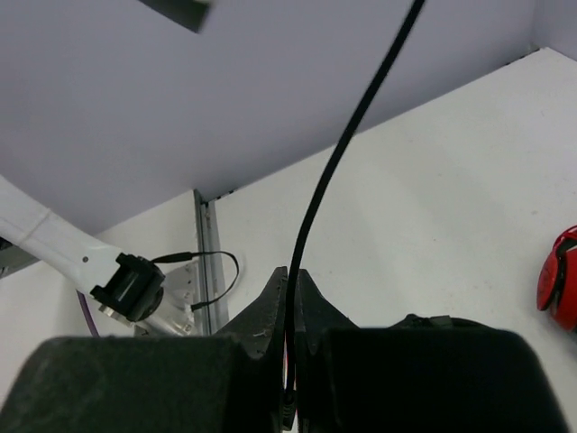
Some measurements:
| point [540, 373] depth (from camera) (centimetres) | 3.2 |
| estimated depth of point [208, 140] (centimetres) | 67.8 |
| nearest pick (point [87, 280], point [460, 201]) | point [87, 280] |
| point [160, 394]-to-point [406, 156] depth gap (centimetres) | 57.8 |
